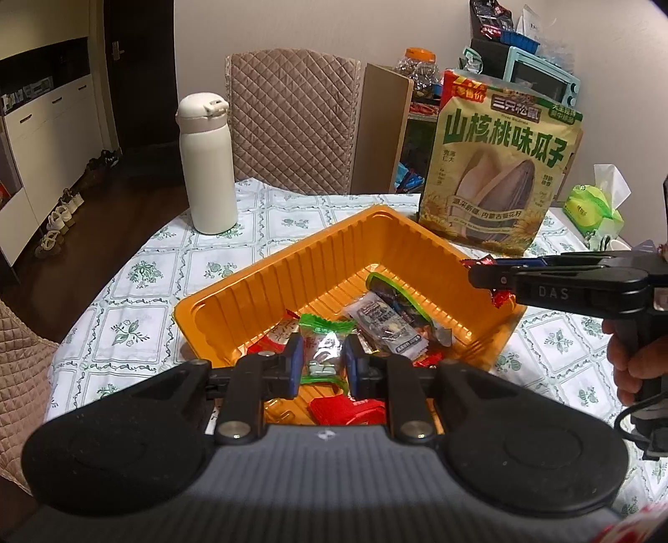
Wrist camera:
<question>How distant is the orange tray @ (267, 284) from point (386, 318) (mm)?</question>
<answer>Roughly 120 mm.</answer>
<question>Of the two, point (161, 29) and the snacks @ (388, 322), which one is farther back?</question>
<answer>That's point (161, 29).</answer>
<question>Does the photo show a big seed bag? Yes or no?</question>
<answer>Yes.</answer>
<question>At which pixel can you see the worktop, and how far away, in mm?</question>
<answer>(138, 293), 324 mm</answer>
<question>the depth at point (198, 276) (mm)?</question>
<answer>Approximately 353 mm.</answer>
<question>Less than 500 mm between the lens and point (333, 8)? Yes or no?</question>
<answer>No.</answer>
